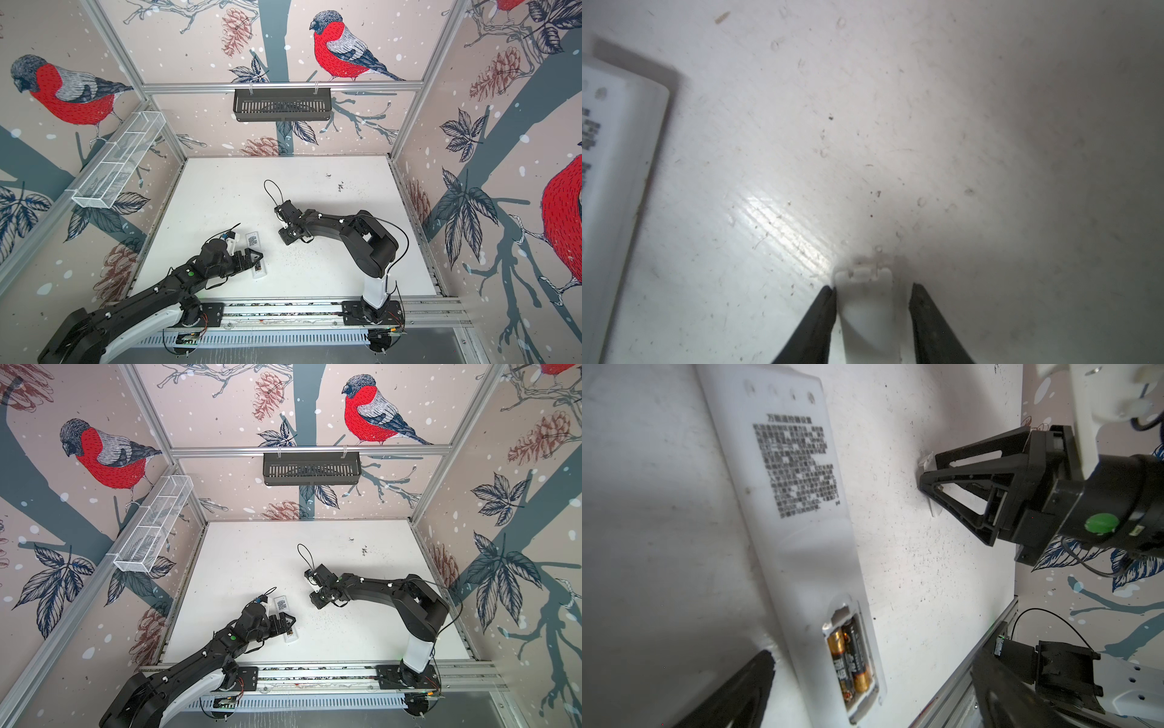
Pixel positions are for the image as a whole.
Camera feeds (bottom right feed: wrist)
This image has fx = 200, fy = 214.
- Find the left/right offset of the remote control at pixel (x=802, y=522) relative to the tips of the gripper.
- 0.030 meters to the left.
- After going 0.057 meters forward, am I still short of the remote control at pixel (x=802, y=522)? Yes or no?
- No.
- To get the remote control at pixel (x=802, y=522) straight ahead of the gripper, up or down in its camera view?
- Up.
